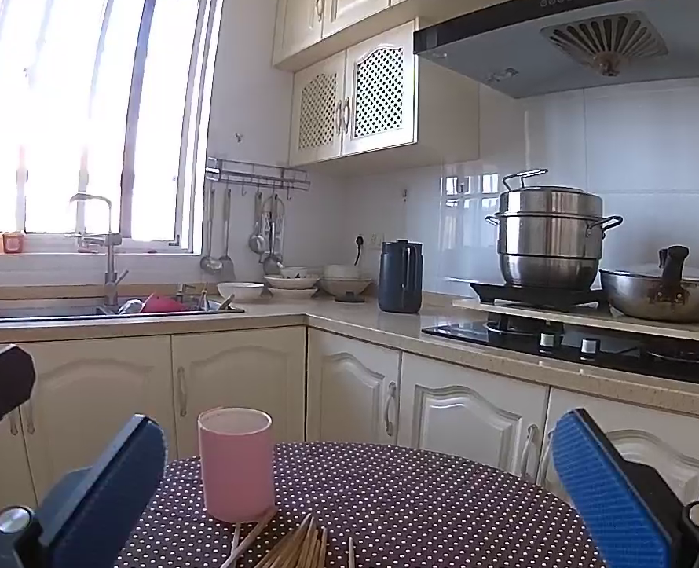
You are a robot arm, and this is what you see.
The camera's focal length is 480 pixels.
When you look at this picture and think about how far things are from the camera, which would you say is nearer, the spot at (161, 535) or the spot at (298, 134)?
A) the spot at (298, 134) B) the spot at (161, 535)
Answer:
B)
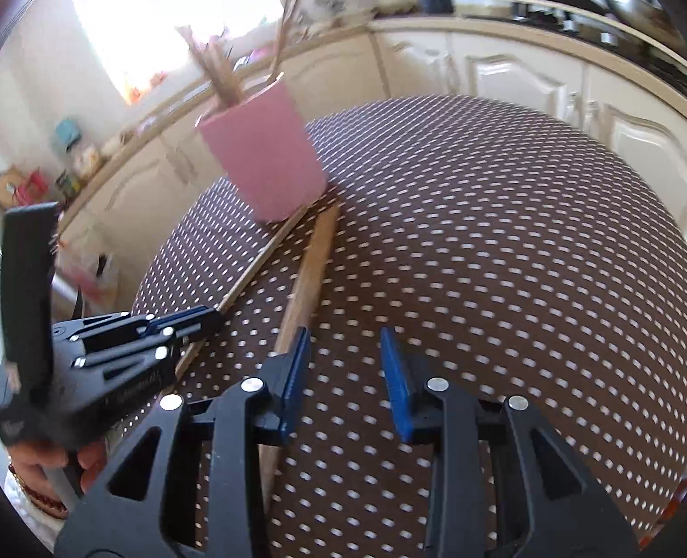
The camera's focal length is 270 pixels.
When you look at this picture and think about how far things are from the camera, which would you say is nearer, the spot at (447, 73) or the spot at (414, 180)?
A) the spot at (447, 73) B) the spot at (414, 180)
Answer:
B)
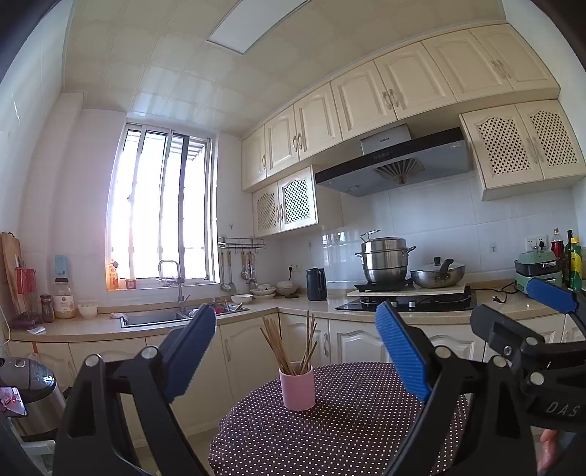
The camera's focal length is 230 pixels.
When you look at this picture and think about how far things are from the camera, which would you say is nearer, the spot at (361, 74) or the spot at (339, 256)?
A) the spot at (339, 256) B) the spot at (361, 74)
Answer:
B)
